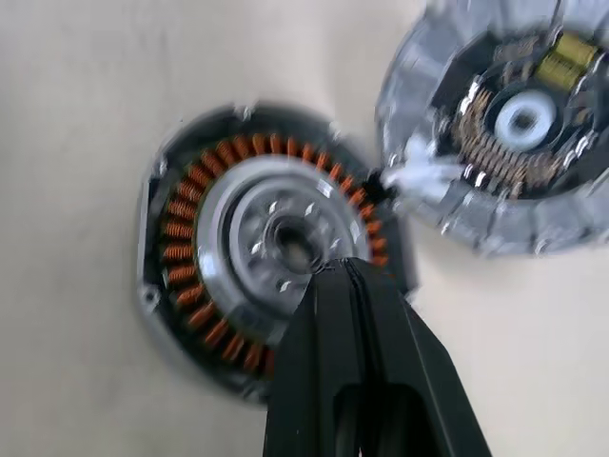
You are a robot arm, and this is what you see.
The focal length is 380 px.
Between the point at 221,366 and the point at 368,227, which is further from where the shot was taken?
Comparing how far the point at 368,227 and the point at 221,366 are from the camera, the farther is the point at 368,227.
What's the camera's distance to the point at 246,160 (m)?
The camera sees the point at 246,160 at a depth of 0.119 m.
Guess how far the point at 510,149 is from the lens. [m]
The scene depth at the point at 510,149 is 0.125 m.
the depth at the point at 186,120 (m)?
In camera coordinates, the point at 186,120 has a depth of 0.138 m.
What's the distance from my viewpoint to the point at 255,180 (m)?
Relative to the camera, the point at 255,180 sits at a depth of 0.117 m.
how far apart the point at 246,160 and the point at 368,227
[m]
The distance of the point at 246,160 from the point at 368,227 is about 0.049 m.
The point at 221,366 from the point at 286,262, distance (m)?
distance from the point at 221,366 to the point at 286,262 is roughly 0.034 m
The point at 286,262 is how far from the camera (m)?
The distance between the lens and the point at 286,262 is 0.113 m.
